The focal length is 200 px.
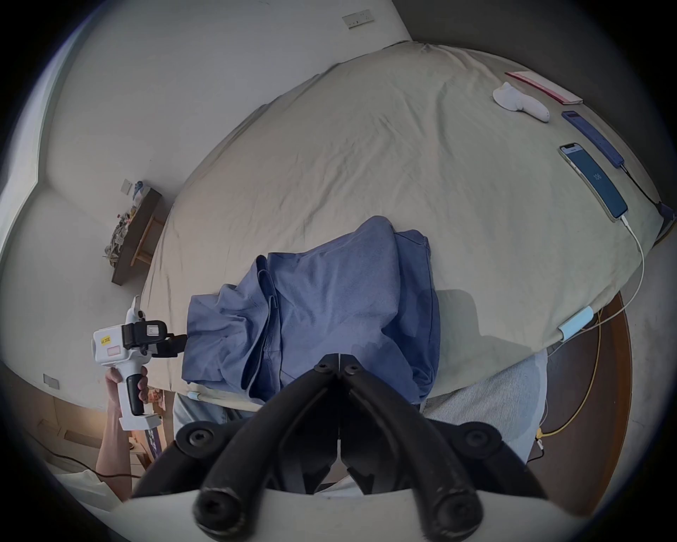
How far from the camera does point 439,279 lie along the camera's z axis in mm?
184

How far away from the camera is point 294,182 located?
364 mm

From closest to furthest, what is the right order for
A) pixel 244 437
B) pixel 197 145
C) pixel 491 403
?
pixel 244 437, pixel 491 403, pixel 197 145

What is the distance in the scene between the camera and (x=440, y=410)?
14.4 cm

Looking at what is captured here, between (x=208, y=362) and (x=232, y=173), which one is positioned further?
(x=232, y=173)

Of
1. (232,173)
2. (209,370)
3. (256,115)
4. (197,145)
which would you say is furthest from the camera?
(197,145)

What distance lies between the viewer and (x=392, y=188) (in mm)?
251

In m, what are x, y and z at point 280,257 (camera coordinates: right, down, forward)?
(-0.080, -0.019, 0.269)

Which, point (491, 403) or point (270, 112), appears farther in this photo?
point (270, 112)

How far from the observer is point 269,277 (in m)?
0.245

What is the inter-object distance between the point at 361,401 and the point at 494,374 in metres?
0.155

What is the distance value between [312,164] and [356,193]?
0.502ft

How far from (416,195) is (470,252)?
10.0 centimetres

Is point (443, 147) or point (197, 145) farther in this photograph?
point (197, 145)

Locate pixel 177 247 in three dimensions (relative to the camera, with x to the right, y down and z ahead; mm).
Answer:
(-635, -96, 623)

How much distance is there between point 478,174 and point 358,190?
171mm

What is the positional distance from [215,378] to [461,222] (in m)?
0.370

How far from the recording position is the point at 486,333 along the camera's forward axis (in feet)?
0.472

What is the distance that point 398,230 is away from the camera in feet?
0.738

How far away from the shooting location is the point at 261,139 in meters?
0.601

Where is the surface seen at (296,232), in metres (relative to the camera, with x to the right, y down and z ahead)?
(-0.066, -0.061, 0.304)

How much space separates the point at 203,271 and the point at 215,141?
1282 mm

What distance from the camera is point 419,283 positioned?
0.585 feet
